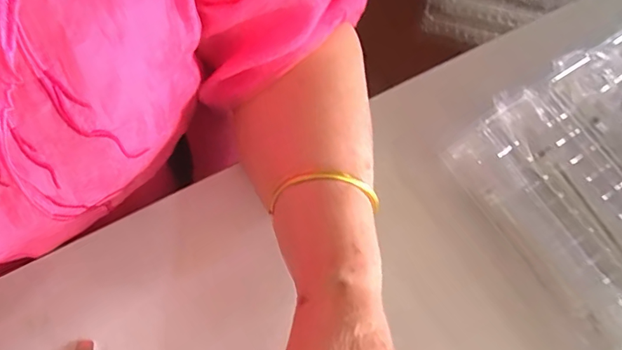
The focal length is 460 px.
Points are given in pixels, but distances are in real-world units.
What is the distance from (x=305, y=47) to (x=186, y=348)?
214mm

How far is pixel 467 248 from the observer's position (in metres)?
0.360

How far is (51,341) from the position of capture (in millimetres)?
287

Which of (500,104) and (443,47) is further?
(443,47)

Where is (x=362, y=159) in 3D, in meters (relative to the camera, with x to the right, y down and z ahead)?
(0.029, -0.008, 0.290)

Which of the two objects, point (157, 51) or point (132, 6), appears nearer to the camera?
point (132, 6)

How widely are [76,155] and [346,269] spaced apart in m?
0.149

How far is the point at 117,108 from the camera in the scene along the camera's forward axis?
223 millimetres

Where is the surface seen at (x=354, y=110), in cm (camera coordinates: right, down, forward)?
(2.5, -4.0, 30.4)

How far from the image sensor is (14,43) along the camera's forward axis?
0.183 meters

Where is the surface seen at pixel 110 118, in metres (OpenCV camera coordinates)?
(-0.100, -0.028, 0.221)

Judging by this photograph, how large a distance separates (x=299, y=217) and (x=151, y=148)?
0.097 meters

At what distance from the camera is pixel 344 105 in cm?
30.0

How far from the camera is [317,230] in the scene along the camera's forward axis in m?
0.263

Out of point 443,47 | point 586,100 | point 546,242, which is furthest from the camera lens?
point 443,47

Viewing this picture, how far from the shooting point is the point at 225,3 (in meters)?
0.269

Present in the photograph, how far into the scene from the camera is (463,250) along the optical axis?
1.184ft

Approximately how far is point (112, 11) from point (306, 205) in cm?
14.3

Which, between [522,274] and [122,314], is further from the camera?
[522,274]

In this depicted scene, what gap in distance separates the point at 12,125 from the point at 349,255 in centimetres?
17.6

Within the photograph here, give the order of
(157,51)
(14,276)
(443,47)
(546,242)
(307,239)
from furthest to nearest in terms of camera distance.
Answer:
(443,47)
(546,242)
(14,276)
(307,239)
(157,51)

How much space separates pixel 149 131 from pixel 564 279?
285mm

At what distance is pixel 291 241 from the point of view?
0.275 metres
